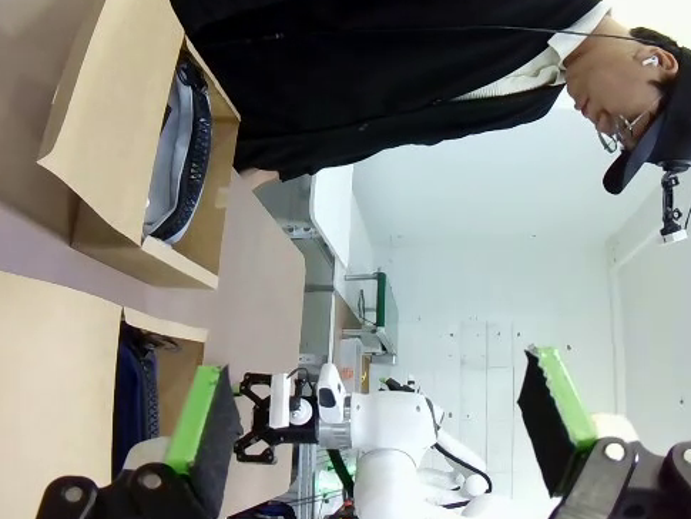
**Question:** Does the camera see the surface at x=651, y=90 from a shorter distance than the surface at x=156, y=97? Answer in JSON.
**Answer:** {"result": false}

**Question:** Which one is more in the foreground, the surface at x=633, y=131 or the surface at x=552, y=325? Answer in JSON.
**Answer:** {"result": "surface at x=633, y=131"}

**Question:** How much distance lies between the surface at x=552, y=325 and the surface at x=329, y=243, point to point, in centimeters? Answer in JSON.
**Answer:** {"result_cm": 248.3}

